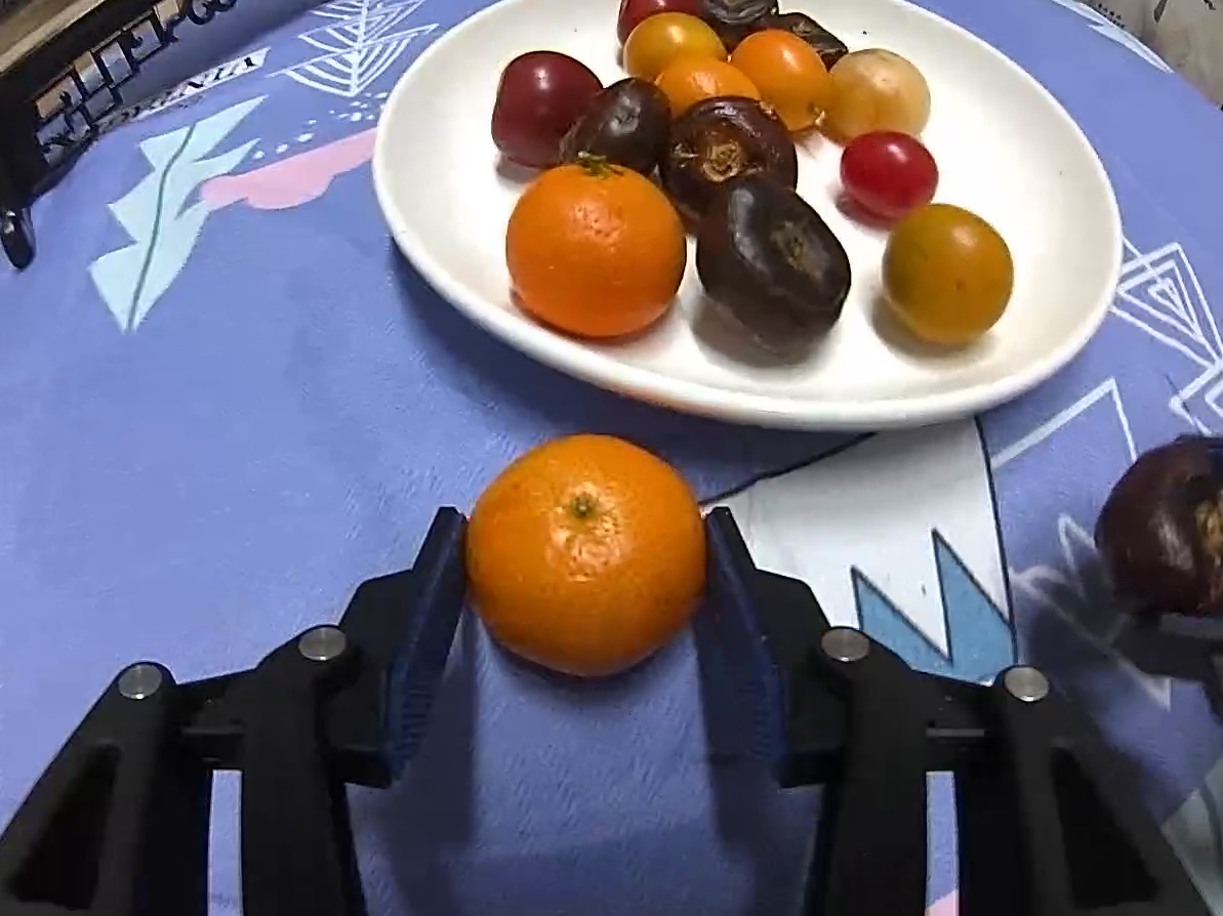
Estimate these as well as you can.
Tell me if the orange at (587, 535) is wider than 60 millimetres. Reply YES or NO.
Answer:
NO
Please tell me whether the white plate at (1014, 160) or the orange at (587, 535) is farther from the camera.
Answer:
The white plate.
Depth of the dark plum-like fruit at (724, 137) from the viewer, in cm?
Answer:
Estimated at 17 centimetres.
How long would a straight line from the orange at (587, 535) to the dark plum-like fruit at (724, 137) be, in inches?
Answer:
About 5 inches, straight-line.
